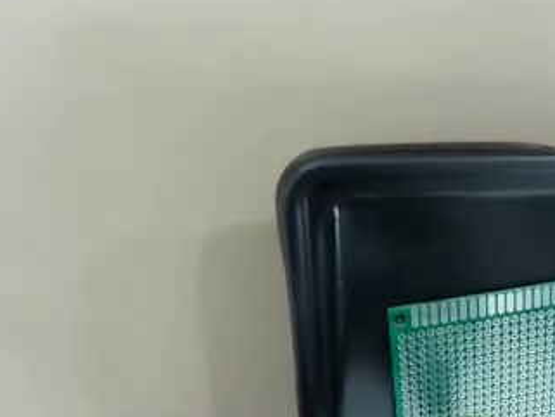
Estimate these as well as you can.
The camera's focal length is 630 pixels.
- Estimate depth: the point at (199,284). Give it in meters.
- Close to 0.150 m.
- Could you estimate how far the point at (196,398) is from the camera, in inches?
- Roughly 6.2 in.
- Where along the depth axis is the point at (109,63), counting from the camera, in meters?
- I'd estimate 0.137 m.
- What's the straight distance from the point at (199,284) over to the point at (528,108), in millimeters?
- Just about 91 mm.
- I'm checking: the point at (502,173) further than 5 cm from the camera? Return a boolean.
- True
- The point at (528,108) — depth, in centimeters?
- 14.0 cm or so.
